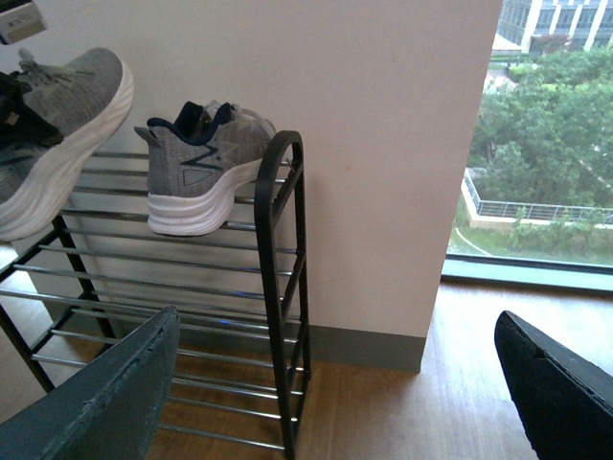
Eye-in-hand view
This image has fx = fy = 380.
The white railing at (536,210) — depth? Roughly is fine. ~1125 mm
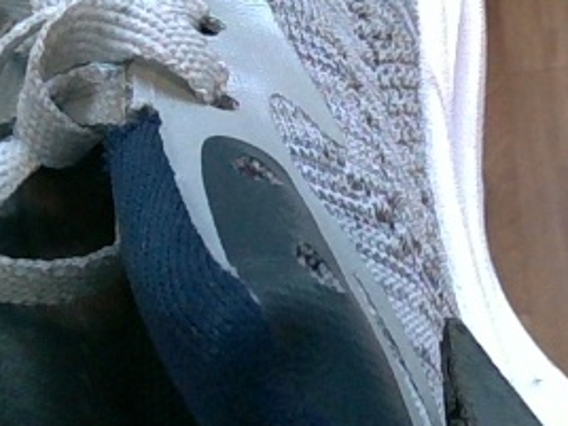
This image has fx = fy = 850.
The held sneaker at (293,43) — depth? Roughly is fine. ~106 mm
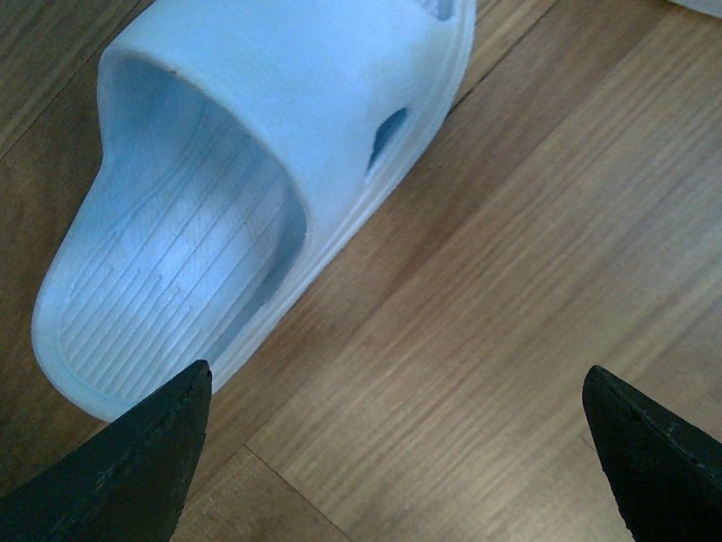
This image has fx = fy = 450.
The surface at (340,346) — depth? Roughly is fine. ~192 mm
